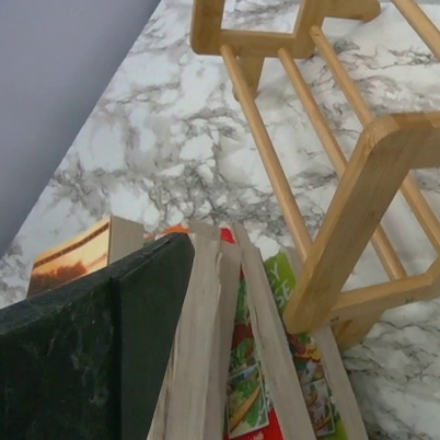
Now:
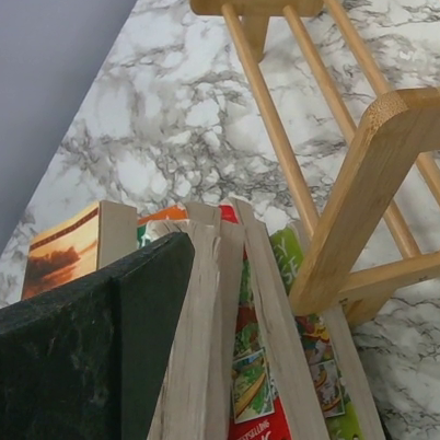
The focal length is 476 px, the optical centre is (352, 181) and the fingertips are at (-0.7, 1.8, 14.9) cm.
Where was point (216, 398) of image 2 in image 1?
[213, 408]
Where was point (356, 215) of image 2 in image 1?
[350, 230]
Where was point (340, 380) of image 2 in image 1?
[331, 398]
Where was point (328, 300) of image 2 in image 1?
[321, 317]
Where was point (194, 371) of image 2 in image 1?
[194, 377]
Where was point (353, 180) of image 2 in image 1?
[350, 194]
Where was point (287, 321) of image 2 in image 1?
[280, 339]
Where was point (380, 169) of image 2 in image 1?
[374, 185]
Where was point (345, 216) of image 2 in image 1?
[340, 230]
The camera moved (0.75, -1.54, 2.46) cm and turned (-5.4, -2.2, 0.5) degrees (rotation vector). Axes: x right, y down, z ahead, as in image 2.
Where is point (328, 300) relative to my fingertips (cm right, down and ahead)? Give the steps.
In image 1: (321, 317)
Lens distortion: small
Corrected for the turn = (321, 317) rotated by (5.4, 2.2, -0.5) degrees = (341, 270)
Parallax in y = 270 − 300 = -30 px
Pixels from centre = 270 − 181 = 89 px
Depth = (focal length × move down − pixels from centre × move ahead) ÷ parallax = (476 × (-1.54) − 89 × 2.46) ÷ (-30) = (-733.04 − 218.94) ÷ (-30) = -951.98 ÷ (-30) = 31.7 cm
Right of the camera = (x − centre x) × depth ÷ focal length = (328 − 352) × 31.7 ÷ 476 = -1.6 cm
Down from the camera = (y − centre y) × depth ÷ focal length = (300 − 181) × 31.7 ÷ 476 = 7.9 cm
From the fingertips = (right, down, depth) − fingertips = (-1.6, 7.9, 31.7) − (-0.7, 1.8, 14.9) = (-0.9, 6.1, 16.8) cm
Between the fingers? no
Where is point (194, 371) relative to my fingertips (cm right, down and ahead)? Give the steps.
In image 1: (194, 377)
Lens distortion: small
Corrected for the turn = (194, 377) rotated by (5.4, 2.2, -0.5) degrees = (220, 326)
Parallax in y = 326 − 371 = -45 px
Pixels from centre = 326 − 181 = 145 px
Depth = (focal length × move down − pixels from centre × move ahead) ÷ parallax = (476 × (-1.54) − 145 × 2.46) ÷ (-45) = (-733.04 − 356.7) ÷ (-45) = -1089.74 ÷ (-45) = 24.2 cm
Right of the camera = (x − centre x) × depth ÷ focal length = (194 − 352) × 24.2 ÷ 476 = -8.0 cm
Down from the camera = (y − centre y) × depth ÷ focal length = (371 − 181) × 24.2 ÷ 476 = 9.7 cm
From the fingertips = (right, down, depth) − fingertips = (-8.0, 9.7, 24.2) − (-0.7, 1.8, 14.9) = (-7.3, 7.9, 9.3) cm
Between the fingers? no
